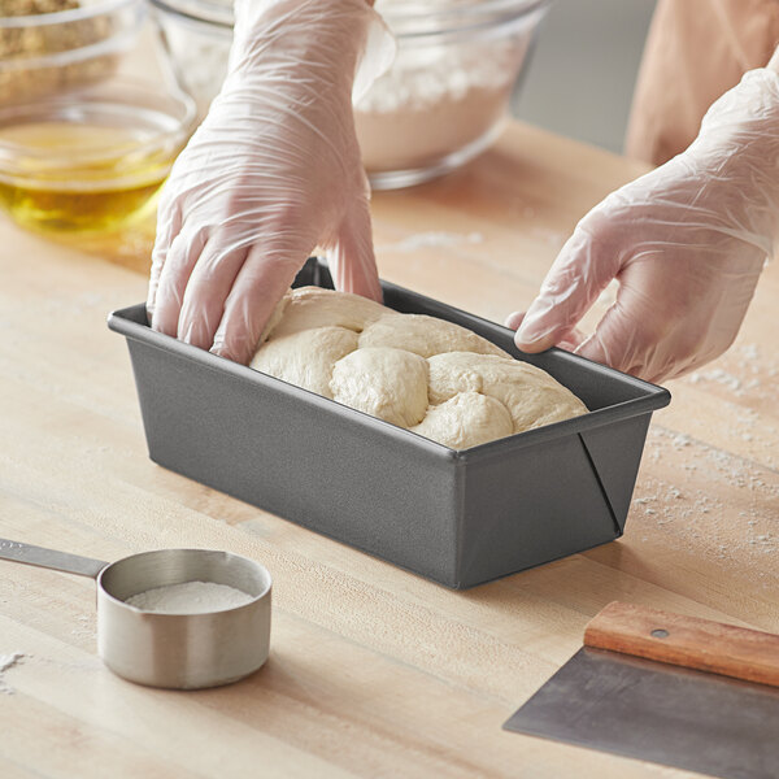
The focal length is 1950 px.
The true width of the dark gray loaf pan at pixel (400,462) is 4.7 in.
Regardless of how they appear in the image, the bigger of the dark gray loaf pan at pixel (400,462) and the white powder in measuring cup is the dark gray loaf pan.
Relative to the camera, the dark gray loaf pan at pixel (400,462) sits at a depth of 33.6 in.
